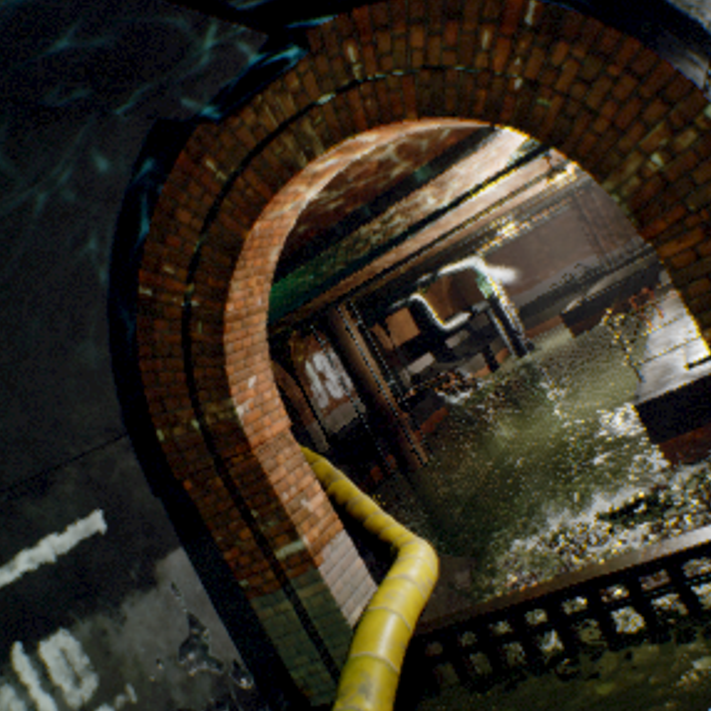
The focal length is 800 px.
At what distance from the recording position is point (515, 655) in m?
6.60

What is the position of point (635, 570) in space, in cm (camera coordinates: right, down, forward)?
(191, 150, 549)

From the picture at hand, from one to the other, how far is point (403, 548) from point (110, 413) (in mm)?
3135

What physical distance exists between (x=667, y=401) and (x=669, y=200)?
831 cm

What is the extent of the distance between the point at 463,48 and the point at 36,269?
2.91 meters

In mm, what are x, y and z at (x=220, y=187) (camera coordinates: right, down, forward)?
(-968, -1148, 5647)

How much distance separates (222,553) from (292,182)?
2936 millimetres

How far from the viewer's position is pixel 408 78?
5167mm

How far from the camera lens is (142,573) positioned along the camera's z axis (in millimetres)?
5542

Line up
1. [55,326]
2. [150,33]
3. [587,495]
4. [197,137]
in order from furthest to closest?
[587,495] → [197,137] → [55,326] → [150,33]

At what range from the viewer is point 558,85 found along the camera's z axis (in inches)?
187

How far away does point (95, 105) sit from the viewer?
427 centimetres

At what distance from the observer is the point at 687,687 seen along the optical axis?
5.12m

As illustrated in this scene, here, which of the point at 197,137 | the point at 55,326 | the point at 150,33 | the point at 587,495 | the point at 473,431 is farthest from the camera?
the point at 473,431

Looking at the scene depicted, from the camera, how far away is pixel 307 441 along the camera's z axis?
28318 millimetres

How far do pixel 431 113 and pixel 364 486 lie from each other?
2052 centimetres

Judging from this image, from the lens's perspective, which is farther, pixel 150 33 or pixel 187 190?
pixel 187 190

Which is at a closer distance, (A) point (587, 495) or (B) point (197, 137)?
(B) point (197, 137)

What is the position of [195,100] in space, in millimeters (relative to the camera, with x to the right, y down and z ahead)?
(-989, -1519, 4924)

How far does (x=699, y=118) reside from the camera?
4509mm

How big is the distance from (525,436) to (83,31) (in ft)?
123

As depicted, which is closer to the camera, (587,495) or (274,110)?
(274,110)

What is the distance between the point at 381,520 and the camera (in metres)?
8.64
